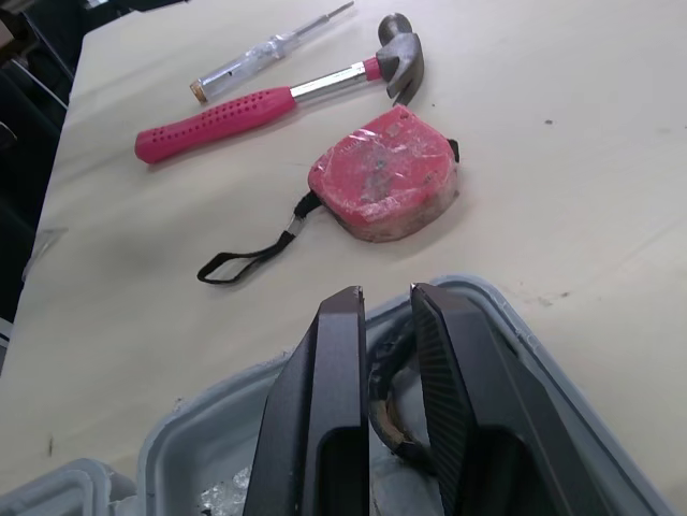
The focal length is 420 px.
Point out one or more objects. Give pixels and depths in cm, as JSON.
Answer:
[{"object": "hammer", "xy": [269, 102], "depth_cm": 24.4}]

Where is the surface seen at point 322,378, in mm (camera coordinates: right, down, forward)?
(-4, 19, 67)

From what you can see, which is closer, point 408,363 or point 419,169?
point 408,363

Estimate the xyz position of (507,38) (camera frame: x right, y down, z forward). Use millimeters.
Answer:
(92, -126, 239)

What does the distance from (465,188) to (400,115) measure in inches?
1.82

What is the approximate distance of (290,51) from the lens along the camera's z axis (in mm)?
303

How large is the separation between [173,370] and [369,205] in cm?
10.1

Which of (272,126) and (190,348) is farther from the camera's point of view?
(272,126)

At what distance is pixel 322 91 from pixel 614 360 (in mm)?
199

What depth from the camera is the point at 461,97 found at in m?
0.22

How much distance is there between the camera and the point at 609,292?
13.5cm

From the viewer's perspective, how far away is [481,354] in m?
0.07

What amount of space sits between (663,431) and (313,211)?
0.15 m

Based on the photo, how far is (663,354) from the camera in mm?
118

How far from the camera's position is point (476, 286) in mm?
125

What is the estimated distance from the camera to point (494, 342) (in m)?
0.07

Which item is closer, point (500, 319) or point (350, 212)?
point (500, 319)

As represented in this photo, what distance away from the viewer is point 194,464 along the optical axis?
132 millimetres
